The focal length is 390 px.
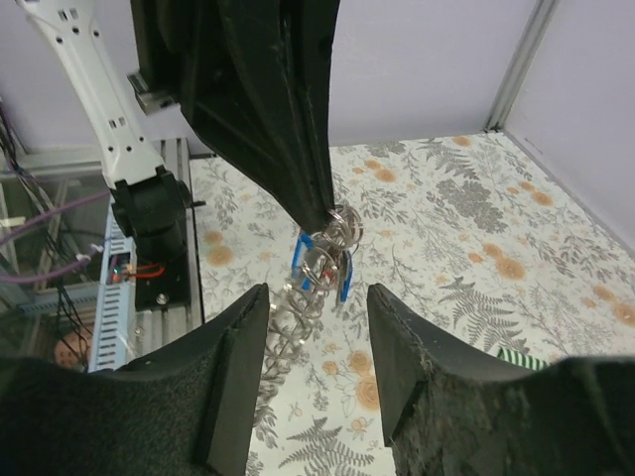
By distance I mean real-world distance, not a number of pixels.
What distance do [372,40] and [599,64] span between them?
1.348 ft

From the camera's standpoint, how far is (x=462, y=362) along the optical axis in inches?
2.94

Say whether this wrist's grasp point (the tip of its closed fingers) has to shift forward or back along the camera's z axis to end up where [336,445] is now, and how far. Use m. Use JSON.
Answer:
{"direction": "forward", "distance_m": 0.265}

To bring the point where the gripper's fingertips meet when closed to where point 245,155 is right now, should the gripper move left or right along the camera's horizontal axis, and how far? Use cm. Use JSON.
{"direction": "left", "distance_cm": 3.6}

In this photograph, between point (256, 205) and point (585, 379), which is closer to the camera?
point (585, 379)

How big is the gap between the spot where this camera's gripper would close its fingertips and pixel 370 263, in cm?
45.1

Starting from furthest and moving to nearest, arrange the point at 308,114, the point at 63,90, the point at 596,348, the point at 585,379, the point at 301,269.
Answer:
the point at 63,90
the point at 596,348
the point at 301,269
the point at 308,114
the point at 585,379

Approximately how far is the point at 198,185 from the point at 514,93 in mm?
732

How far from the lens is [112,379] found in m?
0.042

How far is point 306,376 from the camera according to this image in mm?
464

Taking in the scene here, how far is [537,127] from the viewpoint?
847mm

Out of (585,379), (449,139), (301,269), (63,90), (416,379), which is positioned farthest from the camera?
(449,139)

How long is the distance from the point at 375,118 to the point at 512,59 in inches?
12.79

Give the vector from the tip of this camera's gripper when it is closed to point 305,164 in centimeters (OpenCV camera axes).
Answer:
(-0.6, -5.2, 1.6)

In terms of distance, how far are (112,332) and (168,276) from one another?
3.88 inches

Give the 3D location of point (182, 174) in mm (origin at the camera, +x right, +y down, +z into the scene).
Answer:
(-250, -123, 697)

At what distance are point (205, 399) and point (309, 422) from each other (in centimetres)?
39.6

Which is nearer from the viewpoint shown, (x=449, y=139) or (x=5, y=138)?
(x=5, y=138)

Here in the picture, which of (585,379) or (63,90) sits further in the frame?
(63,90)

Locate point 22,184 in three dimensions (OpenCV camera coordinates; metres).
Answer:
(-0.544, -0.105, 0.698)

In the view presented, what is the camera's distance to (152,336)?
1.581 ft

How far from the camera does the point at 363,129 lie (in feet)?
2.865

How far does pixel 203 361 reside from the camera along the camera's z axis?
0.250 ft

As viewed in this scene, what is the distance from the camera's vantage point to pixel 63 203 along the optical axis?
0.669m

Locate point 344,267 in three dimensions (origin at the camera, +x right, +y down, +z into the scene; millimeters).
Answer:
(12, 13, 200)

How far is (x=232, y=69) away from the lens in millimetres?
159

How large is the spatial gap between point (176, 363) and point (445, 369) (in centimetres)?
5.1
